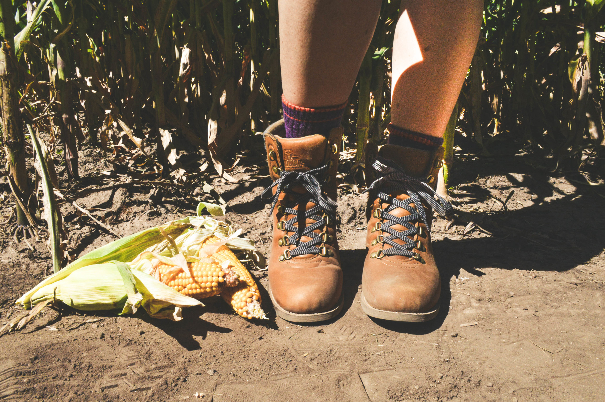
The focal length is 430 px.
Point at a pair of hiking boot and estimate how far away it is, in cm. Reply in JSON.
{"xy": [386, 229], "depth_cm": 63.0}
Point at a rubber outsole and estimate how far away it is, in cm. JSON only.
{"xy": [397, 314], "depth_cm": 53.8}
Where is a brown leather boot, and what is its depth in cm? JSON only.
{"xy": [304, 225], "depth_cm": 63.6}
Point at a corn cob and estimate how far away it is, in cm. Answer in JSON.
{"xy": [243, 289], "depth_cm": 55.3}
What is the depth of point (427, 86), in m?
0.612
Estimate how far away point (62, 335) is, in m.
0.513
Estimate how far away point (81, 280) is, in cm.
53.4
